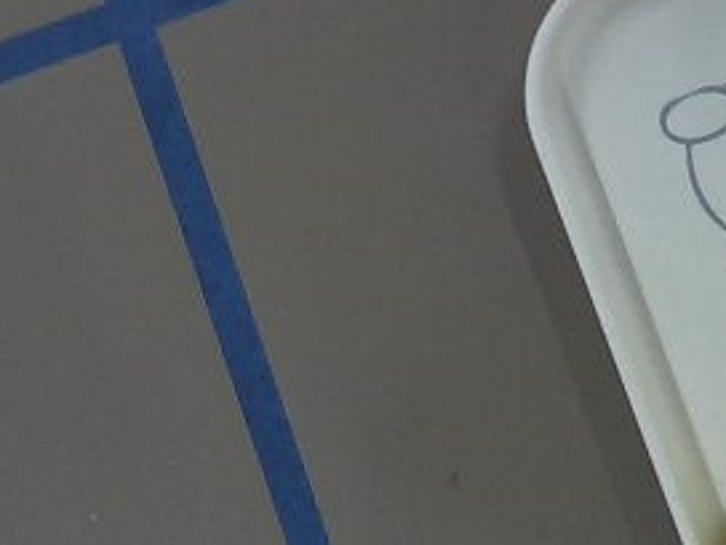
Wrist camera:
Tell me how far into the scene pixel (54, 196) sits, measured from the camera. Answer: About 31.0cm
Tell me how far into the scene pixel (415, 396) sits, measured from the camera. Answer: About 29.9cm
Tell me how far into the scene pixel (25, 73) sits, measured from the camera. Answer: About 30.9cm
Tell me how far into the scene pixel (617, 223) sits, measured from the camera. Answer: About 28.7cm
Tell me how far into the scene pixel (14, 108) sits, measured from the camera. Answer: About 31.0cm
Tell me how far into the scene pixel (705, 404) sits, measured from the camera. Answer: About 28.7cm
